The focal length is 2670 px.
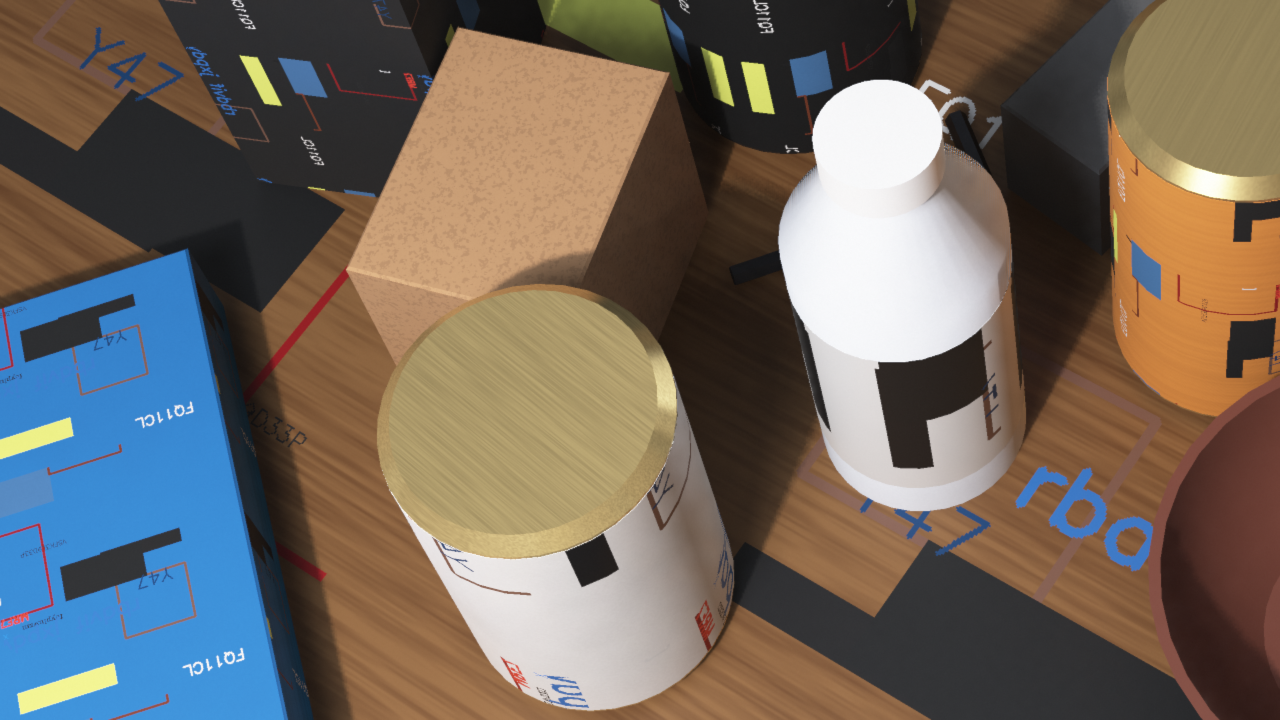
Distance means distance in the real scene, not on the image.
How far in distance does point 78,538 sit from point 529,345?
15.9cm

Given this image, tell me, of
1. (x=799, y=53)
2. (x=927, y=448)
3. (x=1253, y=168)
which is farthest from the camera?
(x=799, y=53)

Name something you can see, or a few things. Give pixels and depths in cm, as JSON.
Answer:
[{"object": "box", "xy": [532, 188], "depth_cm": 71.2}]

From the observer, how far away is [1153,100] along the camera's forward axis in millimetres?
639

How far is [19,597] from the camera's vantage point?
0.725 meters

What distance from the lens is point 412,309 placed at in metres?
0.718

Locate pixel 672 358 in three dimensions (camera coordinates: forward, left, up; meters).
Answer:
(0.768, -0.009, 0.000)

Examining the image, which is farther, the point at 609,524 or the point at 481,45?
the point at 481,45

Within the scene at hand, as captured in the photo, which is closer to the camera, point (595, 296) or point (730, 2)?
point (595, 296)

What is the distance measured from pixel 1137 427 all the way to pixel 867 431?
8.6cm

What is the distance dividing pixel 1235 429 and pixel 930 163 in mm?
129

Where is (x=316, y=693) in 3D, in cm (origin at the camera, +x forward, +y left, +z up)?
(73.6, 8.9, -9.2)

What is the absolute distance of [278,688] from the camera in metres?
0.699

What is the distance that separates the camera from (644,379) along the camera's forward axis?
640 mm

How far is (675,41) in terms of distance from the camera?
30.33 inches

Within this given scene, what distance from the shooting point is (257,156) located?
2.643 ft

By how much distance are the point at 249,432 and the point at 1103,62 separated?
10.45 inches

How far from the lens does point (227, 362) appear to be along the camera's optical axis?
30.55 inches
